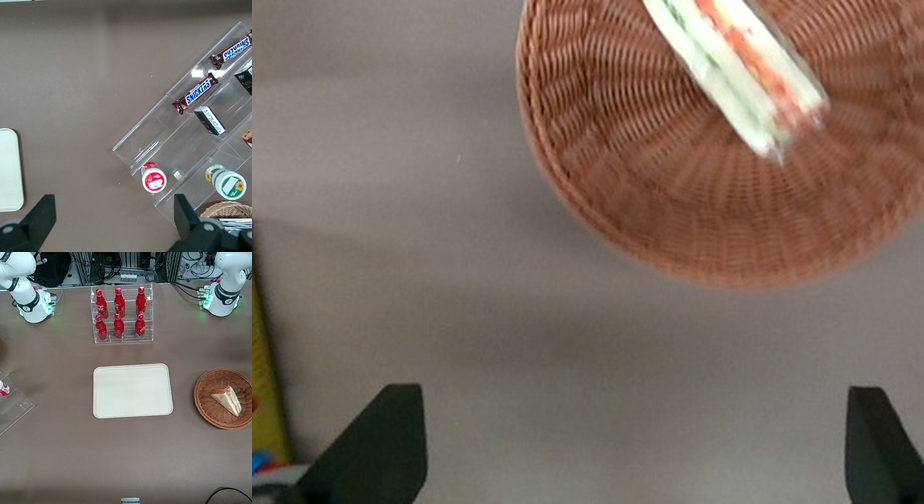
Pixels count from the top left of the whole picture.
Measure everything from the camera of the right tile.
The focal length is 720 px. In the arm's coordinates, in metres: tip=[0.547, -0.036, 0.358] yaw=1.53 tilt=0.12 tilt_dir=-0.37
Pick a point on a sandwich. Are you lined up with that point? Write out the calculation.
Sandwich: pixel (734, 69)
Spot straight below the gripper: (693, 99)
Gap right in the image ≈ 0.027 m
Gap up in the image ≈ 0.035 m
Image right, in the arm's axes = (cos(yaw), sin(yaw)) = (cos(1.53), sin(1.53)) = (0.041, 0.999)
Image up, in the arm's axes = (-sin(yaw), cos(yaw)) = (-0.999, 0.041)
Move = gap right × image right + gap up × image up = 0.027 × (0.041, 0.999) + 0.035 × (-0.999, 0.041) = (-0.034, 0.028) m
New position = tip + move = (0.547, -0.036) + (-0.034, 0.028) = (0.513, -0.008) m
Distance to move = √((-0.034)² + 0.028²) = 0.044 m
Lined up (within 0.02 m)? 0.044 ≥ 0.02, so no
